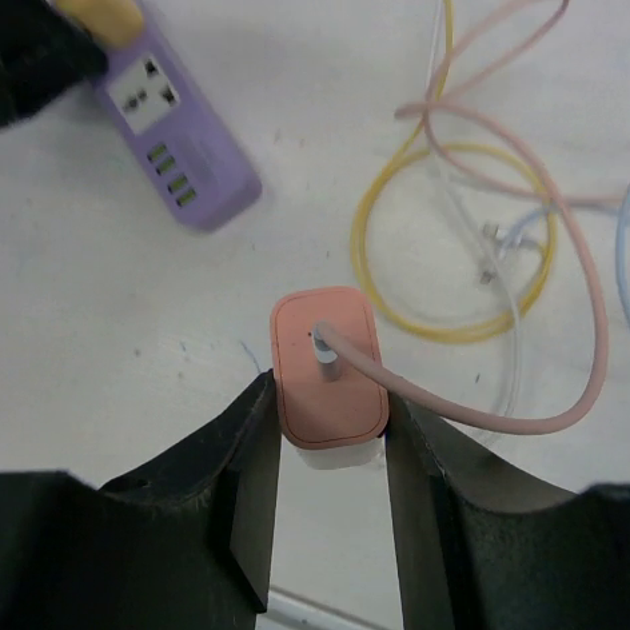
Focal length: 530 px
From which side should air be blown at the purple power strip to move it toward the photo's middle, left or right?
Left.

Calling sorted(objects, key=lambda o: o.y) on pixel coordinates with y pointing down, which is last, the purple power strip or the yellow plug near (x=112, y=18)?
The purple power strip.

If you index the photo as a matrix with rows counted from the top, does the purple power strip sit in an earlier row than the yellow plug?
No.

